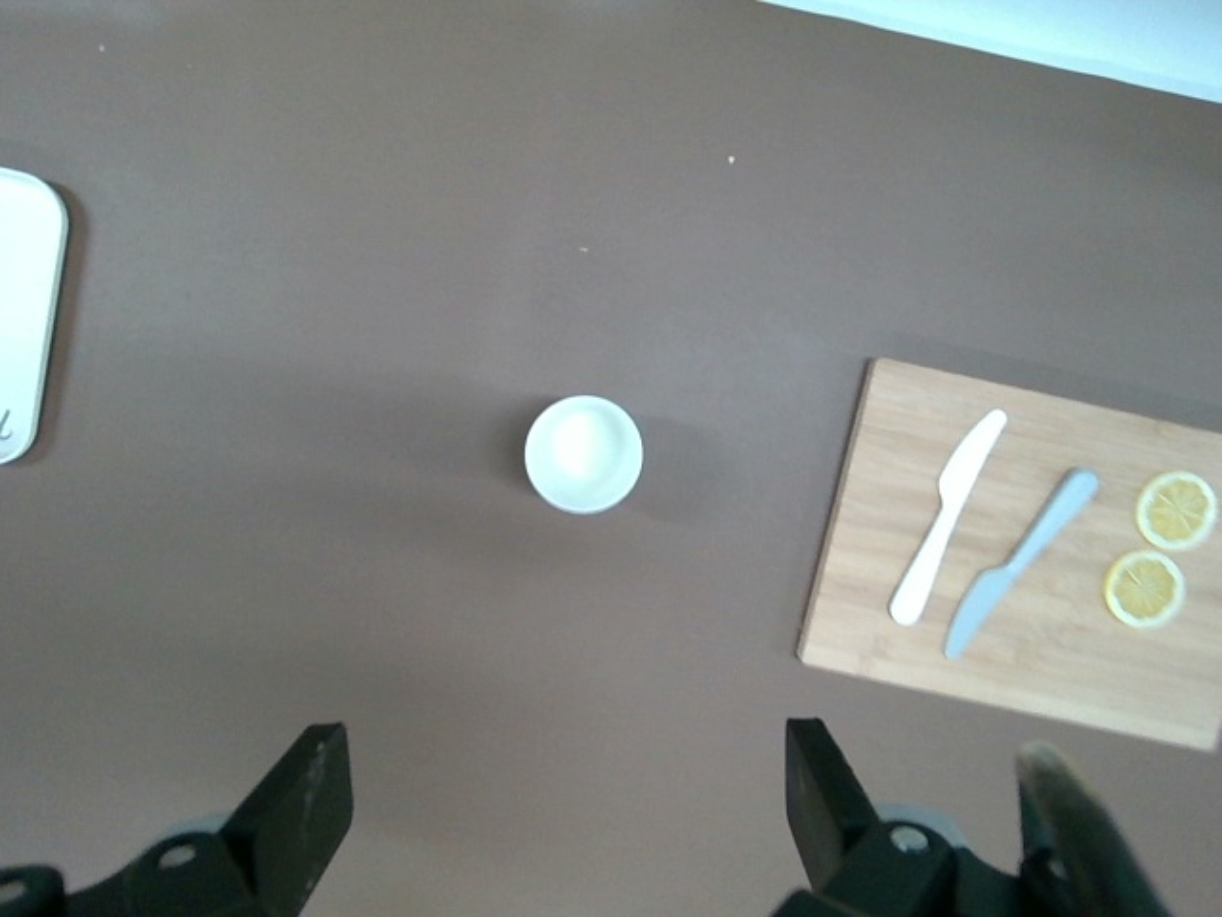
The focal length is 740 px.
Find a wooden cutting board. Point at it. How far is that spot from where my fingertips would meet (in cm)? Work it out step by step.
Where the fingertips would meet: at (567, 730), depth ≈ 16.4 cm
Wooden cutting board: at (1051, 654), depth ≈ 55.1 cm
Forward = object depth - fingertip depth = 55.1 - 16.4 = 38.7 cm
Right of the fingertips ≈ 33.8 cm
Down from the fingertips ≈ 8.5 cm
Total distance = sqrt(forward^2 + right^2 + down^2) = sqrt(38.7^2 + 33.8^2 + 8.5^2) = 52.1 cm
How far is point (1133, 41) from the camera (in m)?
0.523
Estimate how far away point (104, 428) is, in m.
0.563
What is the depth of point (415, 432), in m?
0.560
